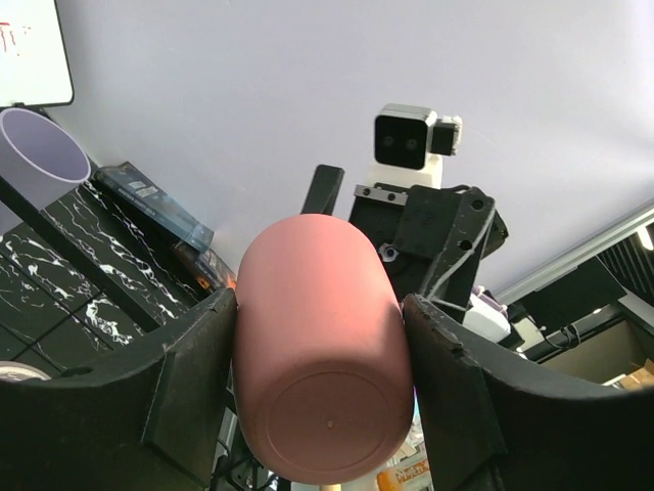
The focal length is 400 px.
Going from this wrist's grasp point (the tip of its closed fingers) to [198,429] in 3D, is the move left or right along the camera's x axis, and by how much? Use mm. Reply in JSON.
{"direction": "left", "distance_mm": 31}

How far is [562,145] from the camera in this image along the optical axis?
76.4cm

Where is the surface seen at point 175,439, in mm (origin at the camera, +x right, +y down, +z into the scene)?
(-33, 41, 85)

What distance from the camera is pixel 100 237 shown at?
0.57 meters

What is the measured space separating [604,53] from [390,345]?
830 millimetres

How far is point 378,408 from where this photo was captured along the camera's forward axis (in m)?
0.12

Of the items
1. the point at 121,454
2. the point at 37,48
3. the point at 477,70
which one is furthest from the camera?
the point at 477,70

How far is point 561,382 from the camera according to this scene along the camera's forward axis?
6.9 centimetres

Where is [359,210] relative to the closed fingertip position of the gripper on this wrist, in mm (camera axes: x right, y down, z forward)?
(26, -50, 168)

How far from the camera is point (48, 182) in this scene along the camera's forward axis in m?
0.38

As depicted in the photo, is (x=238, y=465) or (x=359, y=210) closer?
(x=359, y=210)

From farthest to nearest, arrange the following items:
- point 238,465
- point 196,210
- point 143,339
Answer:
point 196,210 > point 238,465 > point 143,339

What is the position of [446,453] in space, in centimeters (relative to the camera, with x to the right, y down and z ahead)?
(3.0, 5.3, 10.2)

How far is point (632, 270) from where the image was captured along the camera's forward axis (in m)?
3.30

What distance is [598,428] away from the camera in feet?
0.16

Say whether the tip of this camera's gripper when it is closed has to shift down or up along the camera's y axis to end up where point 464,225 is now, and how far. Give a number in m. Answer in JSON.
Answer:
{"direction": "up", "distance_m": 0.034}

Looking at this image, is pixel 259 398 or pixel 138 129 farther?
pixel 138 129

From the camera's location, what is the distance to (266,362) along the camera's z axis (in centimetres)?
11.2

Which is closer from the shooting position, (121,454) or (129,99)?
(121,454)

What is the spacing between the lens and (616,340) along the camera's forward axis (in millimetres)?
3702

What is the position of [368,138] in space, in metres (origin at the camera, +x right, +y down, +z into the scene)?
(0.075, -0.208, 0.751)

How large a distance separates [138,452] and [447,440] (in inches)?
2.84

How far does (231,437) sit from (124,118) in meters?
0.58

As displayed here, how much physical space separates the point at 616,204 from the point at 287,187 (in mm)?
684

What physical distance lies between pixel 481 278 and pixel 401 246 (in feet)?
2.18

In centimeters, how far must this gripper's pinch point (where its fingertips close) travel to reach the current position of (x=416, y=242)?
14.9

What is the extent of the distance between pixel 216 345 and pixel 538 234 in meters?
0.88
